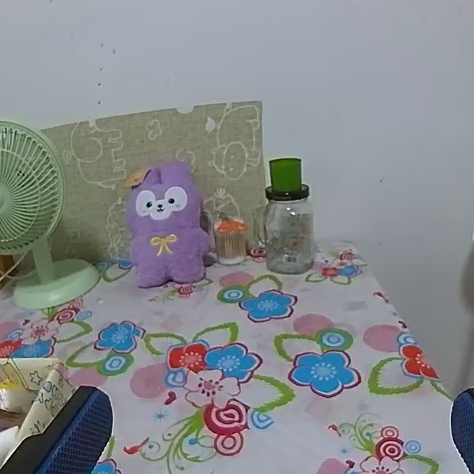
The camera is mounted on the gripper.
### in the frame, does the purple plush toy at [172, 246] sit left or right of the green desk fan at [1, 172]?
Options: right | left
right

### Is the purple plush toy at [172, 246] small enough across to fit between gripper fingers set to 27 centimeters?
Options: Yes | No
Yes

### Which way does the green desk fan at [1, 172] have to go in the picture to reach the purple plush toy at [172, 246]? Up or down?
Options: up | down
down

